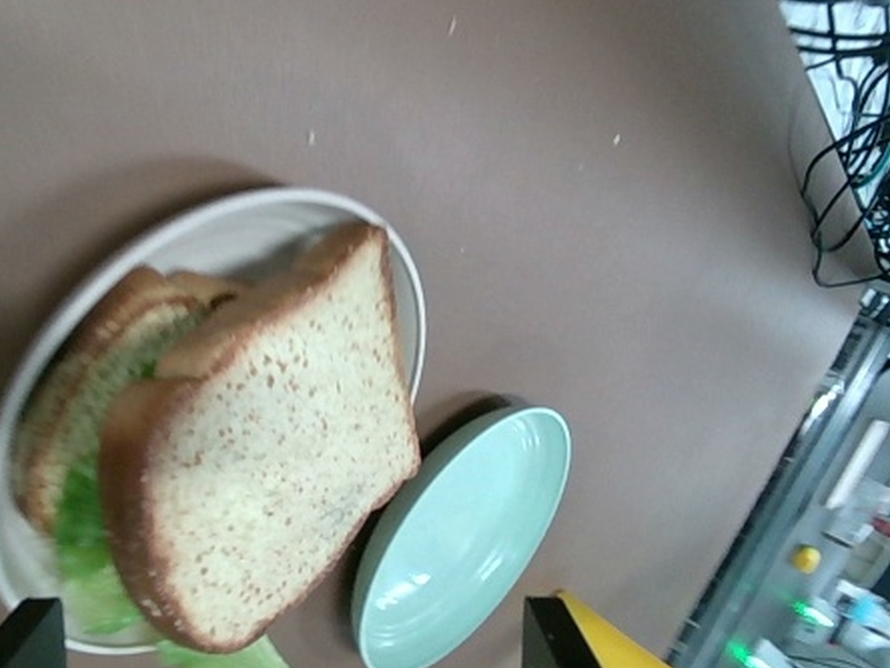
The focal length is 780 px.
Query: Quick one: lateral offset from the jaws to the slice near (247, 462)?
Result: Around 2.3 cm left.
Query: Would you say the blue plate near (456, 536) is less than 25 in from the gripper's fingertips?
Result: yes
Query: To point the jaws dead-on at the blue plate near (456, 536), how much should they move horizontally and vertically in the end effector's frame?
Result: Go 8.4 cm right and 11.5 cm down.
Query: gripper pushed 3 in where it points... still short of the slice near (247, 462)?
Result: yes
